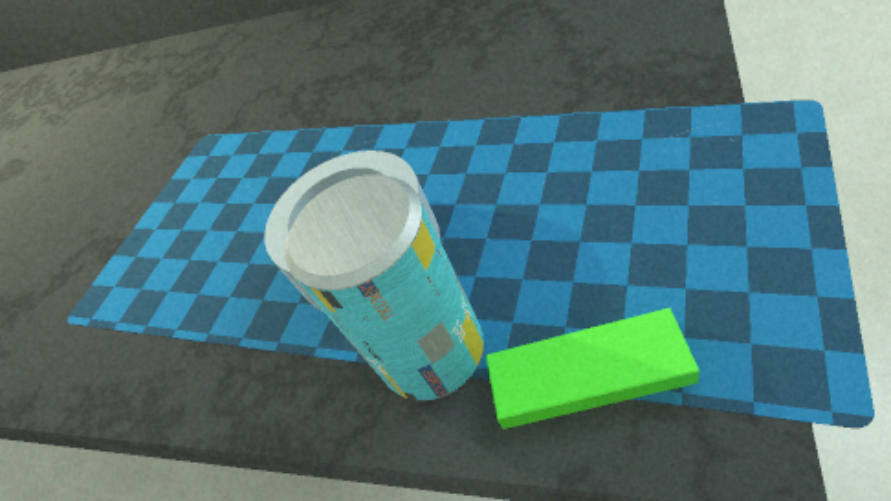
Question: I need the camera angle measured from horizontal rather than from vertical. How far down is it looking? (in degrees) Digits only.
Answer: 48

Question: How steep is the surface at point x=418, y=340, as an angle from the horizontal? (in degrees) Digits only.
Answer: 90

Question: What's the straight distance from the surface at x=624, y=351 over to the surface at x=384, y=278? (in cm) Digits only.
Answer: 14

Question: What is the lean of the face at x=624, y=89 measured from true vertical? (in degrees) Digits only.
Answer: 90

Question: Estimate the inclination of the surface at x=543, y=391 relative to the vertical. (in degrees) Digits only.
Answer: 90

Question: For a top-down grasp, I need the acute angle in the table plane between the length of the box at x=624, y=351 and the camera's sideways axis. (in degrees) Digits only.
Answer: 7

